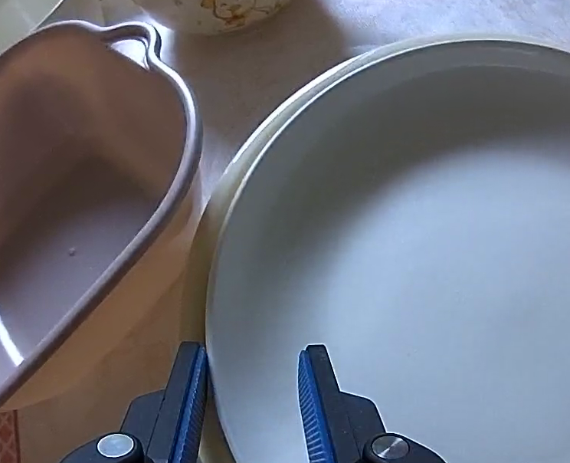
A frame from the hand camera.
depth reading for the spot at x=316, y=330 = 13.1 cm
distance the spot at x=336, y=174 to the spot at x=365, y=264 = 2.9 cm
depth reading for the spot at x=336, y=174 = 14.4 cm
